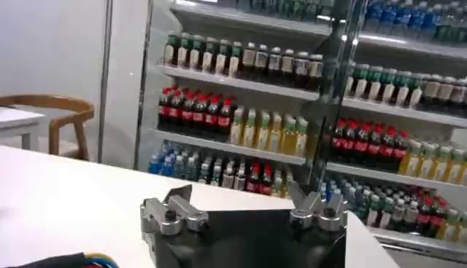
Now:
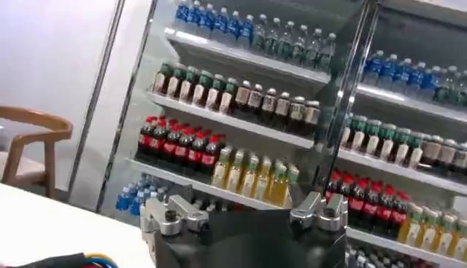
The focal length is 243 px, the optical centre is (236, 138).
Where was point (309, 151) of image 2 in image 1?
[316, 102]
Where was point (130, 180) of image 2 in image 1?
[156, 148]
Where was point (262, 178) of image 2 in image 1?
[274, 132]
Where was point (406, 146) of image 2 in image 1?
[406, 88]
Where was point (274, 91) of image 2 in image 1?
[279, 49]
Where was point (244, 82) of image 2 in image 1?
[249, 44]
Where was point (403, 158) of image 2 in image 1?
[403, 100]
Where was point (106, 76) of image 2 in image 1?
[112, 52]
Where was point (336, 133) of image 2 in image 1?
[339, 84]
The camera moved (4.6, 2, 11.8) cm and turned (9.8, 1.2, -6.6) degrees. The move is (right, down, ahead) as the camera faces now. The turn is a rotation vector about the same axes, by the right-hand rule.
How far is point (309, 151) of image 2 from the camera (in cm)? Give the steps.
Same point in image 1: (316, 102)
Lens distortion: small
Without the rotation = (316, 102) rotated by (-9.8, -1.2, 6.6) degrees = (311, 153)
Parallax in x = 311 - 309 = 2 px, too small to triangulate
Depth ≈ 122.5 cm
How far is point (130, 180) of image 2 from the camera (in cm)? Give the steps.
Same point in image 1: (156, 148)
Lens distortion: small
Without the rotation = (156, 148) rotated by (-9.8, -1.2, 6.6) degrees = (146, 181)
Parallax in x = 146 - 130 = 16 px
Pixels from centre = 146 - 236 = -90 px
Depth = (focal length × move right - pixels from centre × move ahead) / parallax = (243 × 4.6 - (-90) × 11.8) / 16 = (1117.8 - (-1062)) / 16 = 2179.8 / 16 = 136.2 cm
